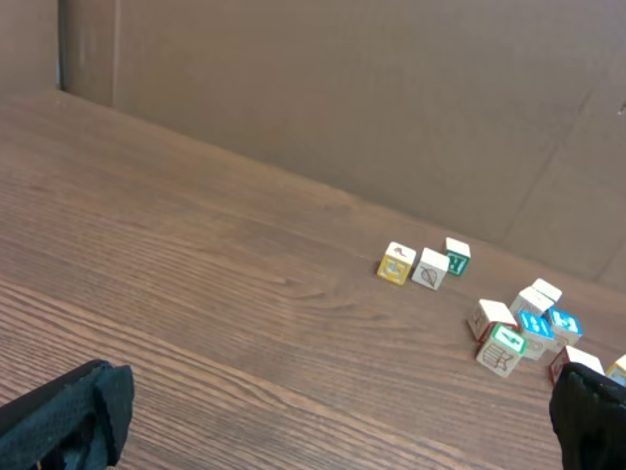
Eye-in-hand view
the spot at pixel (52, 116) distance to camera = 58.1 centimetres
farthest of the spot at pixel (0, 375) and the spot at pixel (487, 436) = The spot at pixel (487, 436)
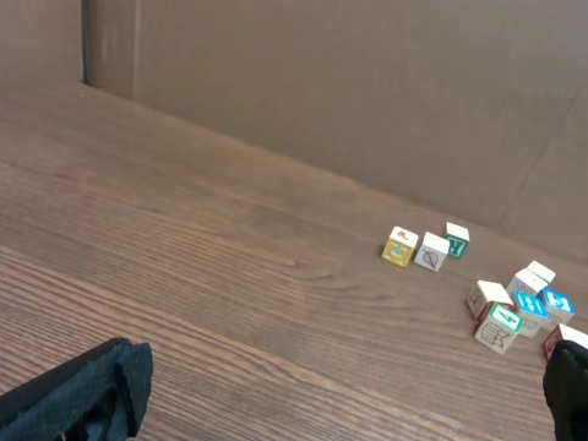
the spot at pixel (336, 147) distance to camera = 63.9 centimetres
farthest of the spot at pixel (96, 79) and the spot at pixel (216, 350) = The spot at pixel (96, 79)
